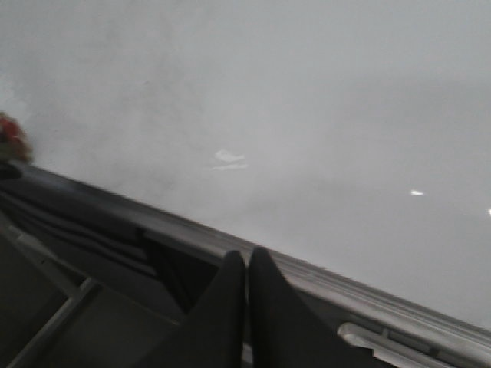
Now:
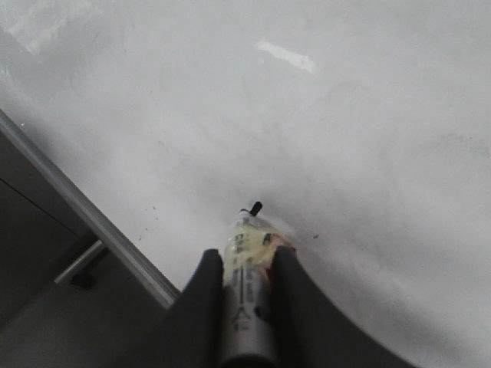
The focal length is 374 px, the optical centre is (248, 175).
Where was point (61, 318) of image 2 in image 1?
out of view
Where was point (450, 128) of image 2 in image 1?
out of view
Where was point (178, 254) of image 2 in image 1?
[77, 152]
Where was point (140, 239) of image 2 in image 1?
[50, 160]
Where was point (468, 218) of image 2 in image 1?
[207, 26]
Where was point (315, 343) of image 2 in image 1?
on the gripper
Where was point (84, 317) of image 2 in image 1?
out of view
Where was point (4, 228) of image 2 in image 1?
out of view
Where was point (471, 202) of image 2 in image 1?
[206, 18]
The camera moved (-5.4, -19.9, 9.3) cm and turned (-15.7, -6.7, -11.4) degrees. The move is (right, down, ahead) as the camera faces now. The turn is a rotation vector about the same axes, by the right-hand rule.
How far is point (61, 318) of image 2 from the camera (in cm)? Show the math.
In image 1: out of view, so can't triangulate
Estimated depth ≈ 122.4 cm
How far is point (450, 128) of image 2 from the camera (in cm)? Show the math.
In image 1: out of view, so can't triangulate
Estimated depth ≈ 14.4 cm
